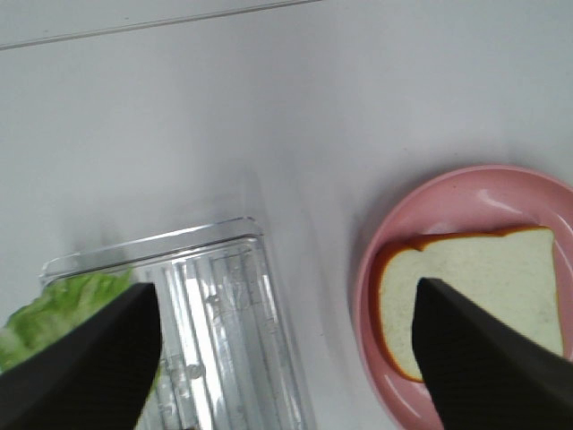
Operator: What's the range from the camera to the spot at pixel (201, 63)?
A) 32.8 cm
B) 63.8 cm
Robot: A
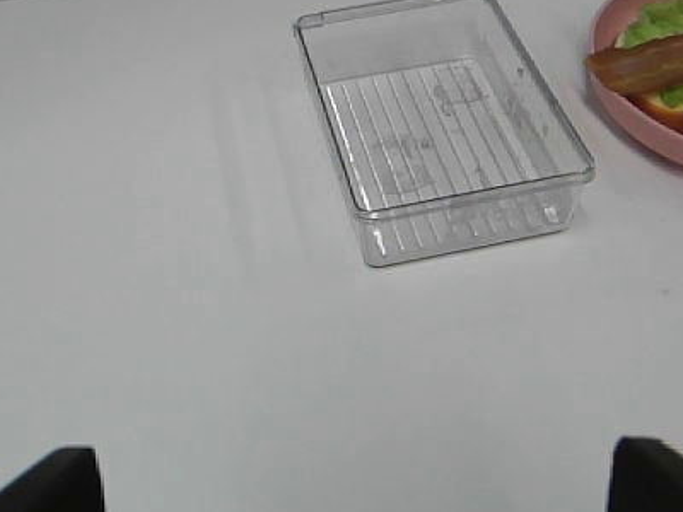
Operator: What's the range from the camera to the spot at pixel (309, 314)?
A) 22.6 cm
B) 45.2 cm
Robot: B
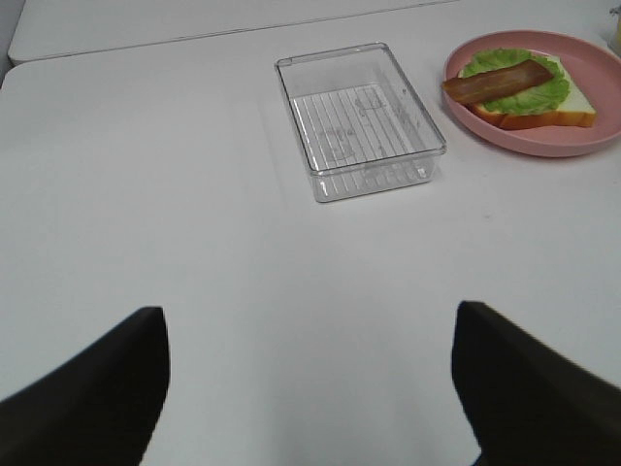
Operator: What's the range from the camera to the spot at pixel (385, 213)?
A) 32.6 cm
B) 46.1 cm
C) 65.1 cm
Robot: B
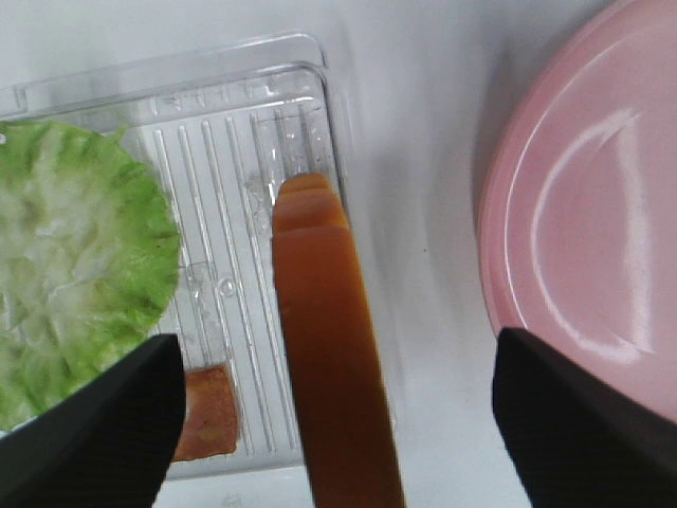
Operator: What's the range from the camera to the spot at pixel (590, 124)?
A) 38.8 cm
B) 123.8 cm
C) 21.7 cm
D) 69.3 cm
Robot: C
